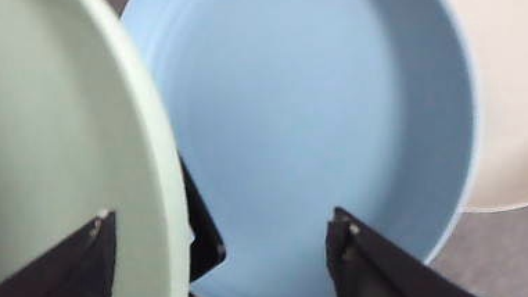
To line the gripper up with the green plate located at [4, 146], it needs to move 3 inches left.
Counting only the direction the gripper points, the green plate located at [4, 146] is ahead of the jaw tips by 5 inches.
